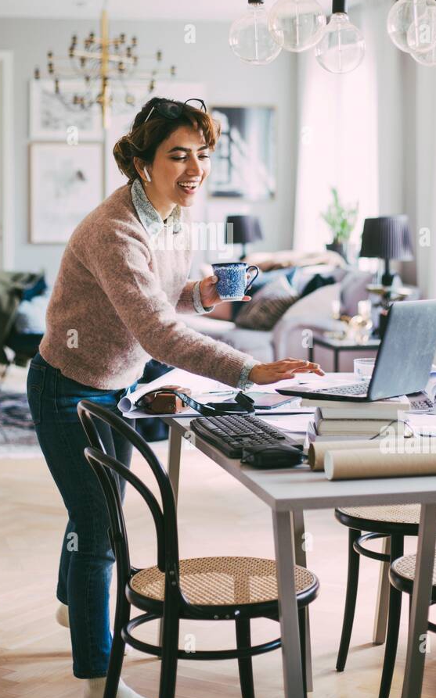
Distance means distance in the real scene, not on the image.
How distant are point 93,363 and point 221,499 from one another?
7.69 ft

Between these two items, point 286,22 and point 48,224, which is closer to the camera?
point 286,22

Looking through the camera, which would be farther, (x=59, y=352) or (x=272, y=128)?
(x=272, y=128)

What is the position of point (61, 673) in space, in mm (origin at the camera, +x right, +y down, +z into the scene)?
(-423, 875, 2930)

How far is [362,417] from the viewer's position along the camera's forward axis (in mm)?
2102

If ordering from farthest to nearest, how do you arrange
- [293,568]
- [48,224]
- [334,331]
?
[48,224], [334,331], [293,568]

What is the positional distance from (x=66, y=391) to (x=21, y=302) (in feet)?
15.4

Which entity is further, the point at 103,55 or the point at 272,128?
the point at 272,128

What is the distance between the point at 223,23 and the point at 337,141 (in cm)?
155

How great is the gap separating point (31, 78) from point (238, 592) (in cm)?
710

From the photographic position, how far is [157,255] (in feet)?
8.19

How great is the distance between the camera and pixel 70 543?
8.85ft

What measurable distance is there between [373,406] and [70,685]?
1.28 meters

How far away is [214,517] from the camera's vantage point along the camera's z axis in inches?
173

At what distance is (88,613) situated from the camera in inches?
101

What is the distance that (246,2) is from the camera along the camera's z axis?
26.2 ft

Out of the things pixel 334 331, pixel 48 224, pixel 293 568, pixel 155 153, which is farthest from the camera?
pixel 48 224

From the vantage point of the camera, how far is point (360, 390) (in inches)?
87.8

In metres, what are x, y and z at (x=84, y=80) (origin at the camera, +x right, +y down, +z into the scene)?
(-1.09, -2.19, 8.53)

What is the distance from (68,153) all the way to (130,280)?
6637 millimetres

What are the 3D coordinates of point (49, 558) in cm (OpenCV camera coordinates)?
(-60, 75, 385)

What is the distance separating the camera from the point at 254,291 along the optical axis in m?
7.26

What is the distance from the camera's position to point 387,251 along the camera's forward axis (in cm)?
599
